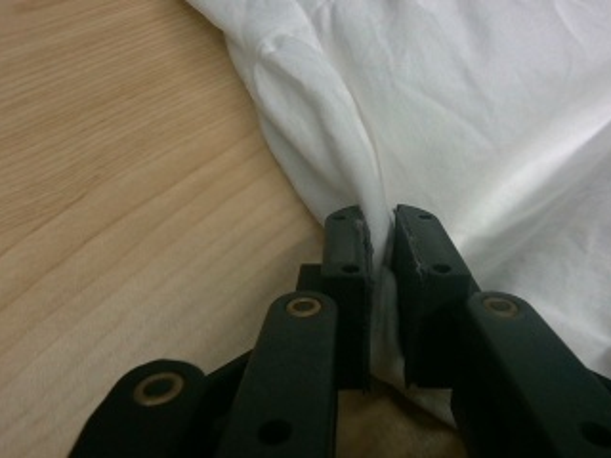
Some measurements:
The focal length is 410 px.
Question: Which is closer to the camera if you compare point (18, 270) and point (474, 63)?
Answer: point (18, 270)

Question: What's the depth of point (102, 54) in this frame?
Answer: ~6.0 in

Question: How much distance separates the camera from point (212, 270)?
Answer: ~4.6 in

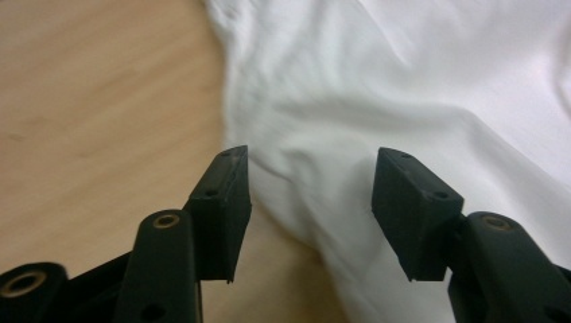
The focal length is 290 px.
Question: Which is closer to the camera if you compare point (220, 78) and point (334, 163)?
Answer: point (334, 163)

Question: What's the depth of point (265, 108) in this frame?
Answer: ~7.2 in

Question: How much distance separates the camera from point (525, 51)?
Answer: ~6.9 in

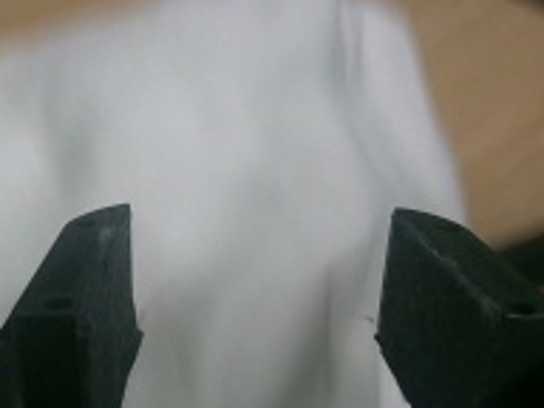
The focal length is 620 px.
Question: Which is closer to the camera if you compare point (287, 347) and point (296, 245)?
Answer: point (287, 347)

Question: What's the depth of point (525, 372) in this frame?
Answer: ~3.0 in

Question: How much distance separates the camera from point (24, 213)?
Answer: ~9.2 in

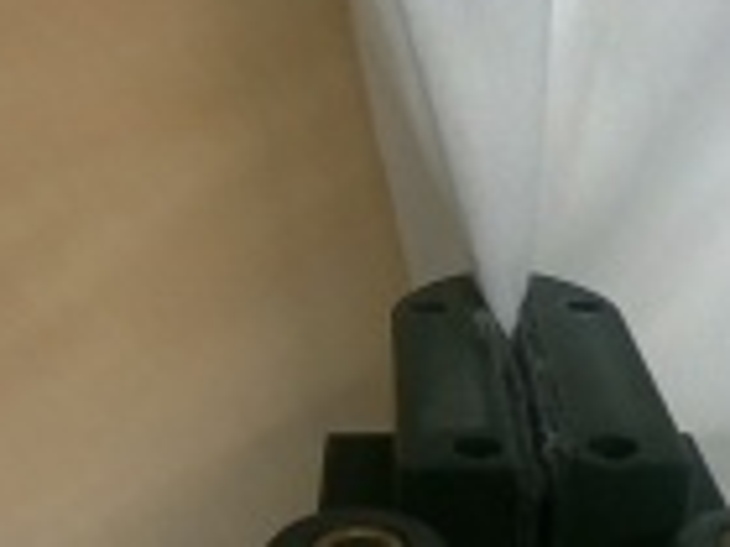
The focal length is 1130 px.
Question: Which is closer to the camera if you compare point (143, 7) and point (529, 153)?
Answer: point (529, 153)

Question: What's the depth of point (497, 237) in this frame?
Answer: ~4.9 in

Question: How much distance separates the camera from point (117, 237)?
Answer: ~6.2 in

